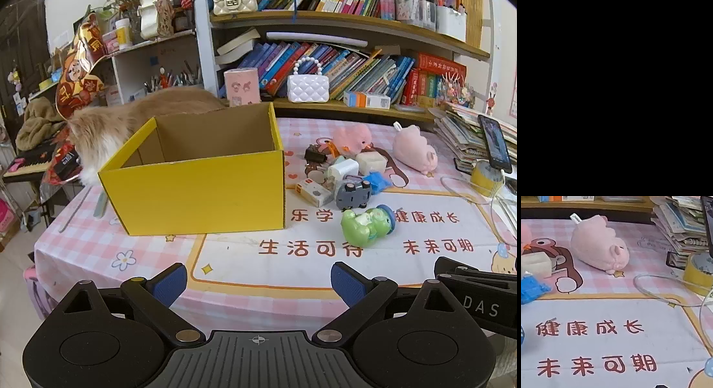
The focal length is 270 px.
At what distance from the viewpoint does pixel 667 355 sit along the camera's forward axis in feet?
1.09

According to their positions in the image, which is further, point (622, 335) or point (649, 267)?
point (649, 267)

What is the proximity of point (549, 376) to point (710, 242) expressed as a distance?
361mm

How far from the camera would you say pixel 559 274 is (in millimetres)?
448

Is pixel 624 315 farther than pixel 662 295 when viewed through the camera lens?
No

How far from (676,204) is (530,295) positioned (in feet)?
1.40

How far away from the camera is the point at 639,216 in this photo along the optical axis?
765 millimetres

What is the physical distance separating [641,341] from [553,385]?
0.13m

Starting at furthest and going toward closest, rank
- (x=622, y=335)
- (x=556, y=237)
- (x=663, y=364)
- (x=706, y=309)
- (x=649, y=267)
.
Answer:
(x=556, y=237) > (x=649, y=267) > (x=706, y=309) > (x=622, y=335) > (x=663, y=364)

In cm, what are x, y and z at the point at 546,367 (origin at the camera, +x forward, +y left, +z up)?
(28.2, 7.5, -8.1)

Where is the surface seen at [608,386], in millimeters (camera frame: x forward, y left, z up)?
(276, 7, -98)

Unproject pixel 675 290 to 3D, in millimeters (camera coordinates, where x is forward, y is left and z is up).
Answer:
(462, -100, 4)

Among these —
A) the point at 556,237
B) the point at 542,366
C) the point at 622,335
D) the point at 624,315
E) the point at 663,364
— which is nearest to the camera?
the point at 542,366

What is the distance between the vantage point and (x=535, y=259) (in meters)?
0.42

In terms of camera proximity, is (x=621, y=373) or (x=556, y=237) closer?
(x=621, y=373)

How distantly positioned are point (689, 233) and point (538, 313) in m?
0.36

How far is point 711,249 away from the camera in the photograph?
0.47 meters

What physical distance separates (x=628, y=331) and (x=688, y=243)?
0.30m

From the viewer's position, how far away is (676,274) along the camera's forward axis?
0.51 m

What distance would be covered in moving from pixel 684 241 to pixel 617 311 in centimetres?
26.9

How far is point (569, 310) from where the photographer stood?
1.220ft

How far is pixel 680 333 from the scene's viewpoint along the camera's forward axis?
36.9cm

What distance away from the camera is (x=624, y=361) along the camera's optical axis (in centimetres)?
31.0
